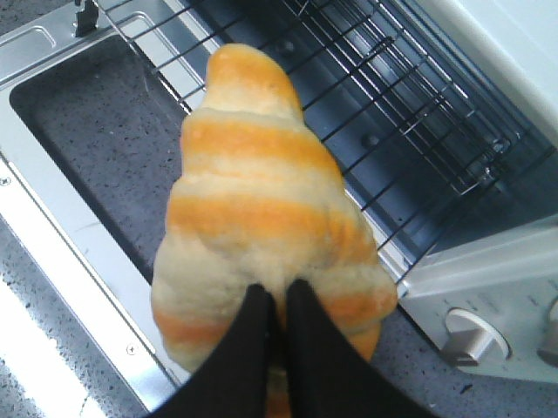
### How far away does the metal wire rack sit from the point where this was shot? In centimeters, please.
approx. 33.0 centimetres

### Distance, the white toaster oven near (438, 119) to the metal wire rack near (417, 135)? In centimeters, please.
approx. 2.6 centimetres

